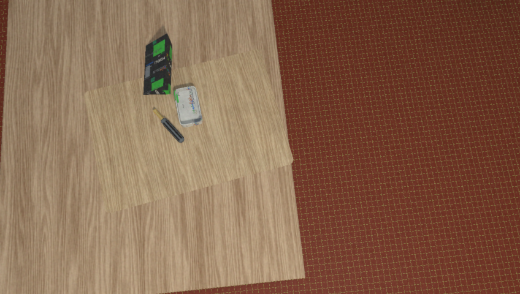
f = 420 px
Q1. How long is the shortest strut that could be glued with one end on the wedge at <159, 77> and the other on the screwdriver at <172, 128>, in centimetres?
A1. 4.0 centimetres

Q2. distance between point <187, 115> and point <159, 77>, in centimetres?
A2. 10.9 centimetres

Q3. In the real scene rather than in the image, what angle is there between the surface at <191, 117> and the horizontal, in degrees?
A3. 0 deg

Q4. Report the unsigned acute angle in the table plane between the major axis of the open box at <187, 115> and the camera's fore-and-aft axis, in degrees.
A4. 14 deg

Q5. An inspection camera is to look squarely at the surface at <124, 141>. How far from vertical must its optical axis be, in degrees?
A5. 0 deg

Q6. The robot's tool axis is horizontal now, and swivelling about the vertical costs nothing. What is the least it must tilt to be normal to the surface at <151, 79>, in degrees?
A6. 48 deg

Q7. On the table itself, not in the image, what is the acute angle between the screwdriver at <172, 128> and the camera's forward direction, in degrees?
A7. 43 deg

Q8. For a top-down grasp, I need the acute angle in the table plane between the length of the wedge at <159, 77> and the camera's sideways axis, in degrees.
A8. 89 deg

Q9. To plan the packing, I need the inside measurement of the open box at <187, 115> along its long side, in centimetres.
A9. 8.9 centimetres

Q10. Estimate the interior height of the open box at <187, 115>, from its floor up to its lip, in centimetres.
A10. 1.6 centimetres

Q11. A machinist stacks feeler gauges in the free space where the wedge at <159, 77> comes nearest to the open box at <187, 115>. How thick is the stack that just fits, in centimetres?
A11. 1.2 centimetres

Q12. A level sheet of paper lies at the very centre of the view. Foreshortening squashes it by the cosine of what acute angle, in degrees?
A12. 14 deg

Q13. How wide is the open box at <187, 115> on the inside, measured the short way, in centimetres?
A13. 4.9 centimetres

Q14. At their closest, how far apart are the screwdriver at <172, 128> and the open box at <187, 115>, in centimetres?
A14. 1.4 centimetres

